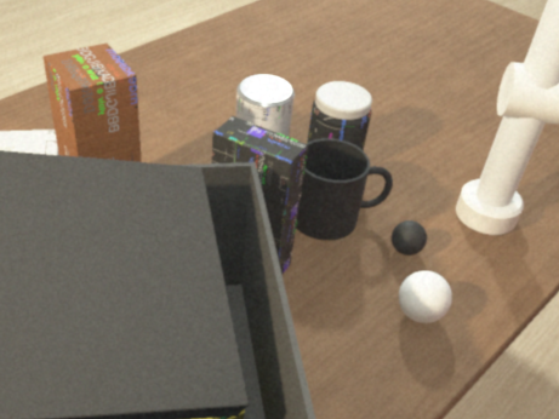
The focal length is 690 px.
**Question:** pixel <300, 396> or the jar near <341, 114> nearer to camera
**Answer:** Pixel <300, 396> is closest.

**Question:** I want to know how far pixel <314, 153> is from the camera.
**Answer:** I'd estimate 0.865 m.

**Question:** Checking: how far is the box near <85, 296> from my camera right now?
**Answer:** Roughly 0.505 m.

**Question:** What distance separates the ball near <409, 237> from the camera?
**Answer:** Approximately 0.818 m.

